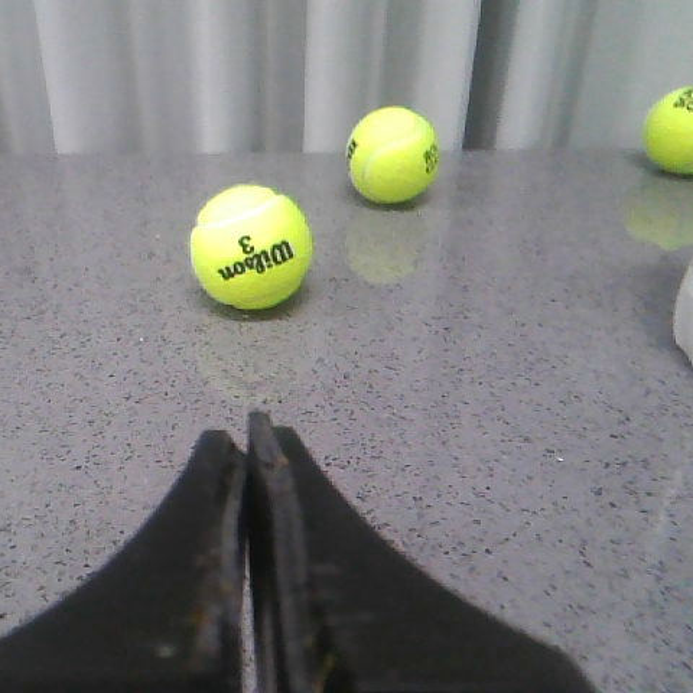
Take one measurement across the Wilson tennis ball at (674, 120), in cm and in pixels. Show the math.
Real size ≈ 6.1 cm
Endpoints: (674, 91), (674, 172)
Size in pixels = 172 − 91 = 81 px
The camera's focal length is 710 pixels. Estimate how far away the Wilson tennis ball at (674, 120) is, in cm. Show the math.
Distance from the camera = focal length × real size / size in pixels = 710 × 6.1 / 81 = 53.5 cm
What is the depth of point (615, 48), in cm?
61.8
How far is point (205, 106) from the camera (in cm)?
63.0
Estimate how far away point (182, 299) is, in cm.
41.3
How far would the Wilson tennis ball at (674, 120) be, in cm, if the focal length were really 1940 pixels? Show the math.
Distance from the camera = focal length × real size / size in pixels = 1940 × 6.1 / 81 = 146.1 cm
